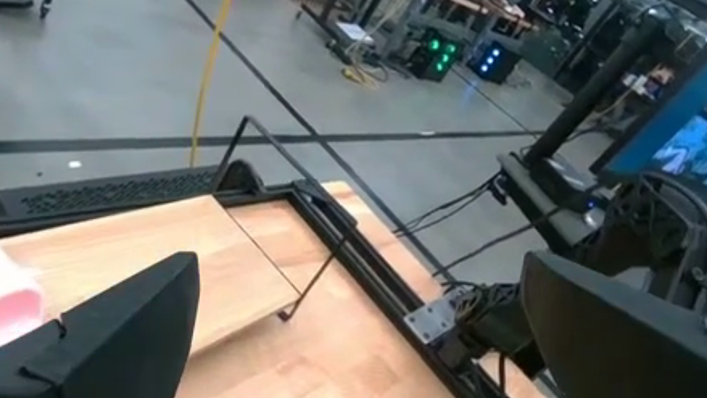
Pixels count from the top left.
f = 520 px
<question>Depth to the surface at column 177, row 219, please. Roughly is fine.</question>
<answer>25 inches</answer>
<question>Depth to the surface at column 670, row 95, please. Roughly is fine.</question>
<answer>36 inches</answer>
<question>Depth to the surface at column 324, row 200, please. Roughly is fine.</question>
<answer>36 inches</answer>
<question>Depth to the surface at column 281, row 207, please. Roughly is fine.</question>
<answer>34 inches</answer>
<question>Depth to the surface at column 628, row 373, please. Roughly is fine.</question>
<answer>3 inches</answer>
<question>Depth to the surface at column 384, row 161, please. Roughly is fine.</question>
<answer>131 inches</answer>
